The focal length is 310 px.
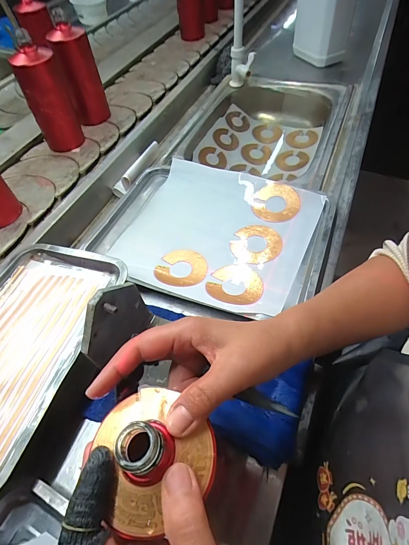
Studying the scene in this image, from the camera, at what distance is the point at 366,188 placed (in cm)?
114.1

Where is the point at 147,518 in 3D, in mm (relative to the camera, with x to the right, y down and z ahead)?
(-32, 139, 177)

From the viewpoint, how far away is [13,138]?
748mm

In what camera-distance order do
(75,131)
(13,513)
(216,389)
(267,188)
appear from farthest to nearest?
(75,131) > (267,188) > (13,513) > (216,389)

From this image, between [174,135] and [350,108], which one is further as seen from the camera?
[174,135]

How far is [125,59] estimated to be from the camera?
108.7 cm

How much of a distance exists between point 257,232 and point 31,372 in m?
0.385

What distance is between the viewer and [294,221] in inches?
21.05

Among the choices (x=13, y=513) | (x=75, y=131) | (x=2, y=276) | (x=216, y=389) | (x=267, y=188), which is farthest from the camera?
(x=75, y=131)

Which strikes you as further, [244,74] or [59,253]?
[244,74]

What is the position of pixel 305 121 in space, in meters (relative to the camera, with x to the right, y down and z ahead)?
(0.251, -0.375, 0.776)

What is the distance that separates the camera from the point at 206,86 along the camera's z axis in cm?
92.1

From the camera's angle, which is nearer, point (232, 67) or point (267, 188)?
point (267, 188)

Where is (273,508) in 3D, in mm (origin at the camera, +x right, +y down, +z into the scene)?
(70, 239, 315)

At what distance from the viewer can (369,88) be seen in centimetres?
80.7

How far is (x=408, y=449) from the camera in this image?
225mm

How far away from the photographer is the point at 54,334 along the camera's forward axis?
16.05 inches

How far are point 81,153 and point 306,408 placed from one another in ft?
2.186

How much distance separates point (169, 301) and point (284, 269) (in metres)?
0.182

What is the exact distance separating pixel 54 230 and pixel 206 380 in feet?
1.525

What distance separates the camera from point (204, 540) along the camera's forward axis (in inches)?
6.28

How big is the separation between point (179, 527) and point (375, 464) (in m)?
0.179

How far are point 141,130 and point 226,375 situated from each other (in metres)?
0.652
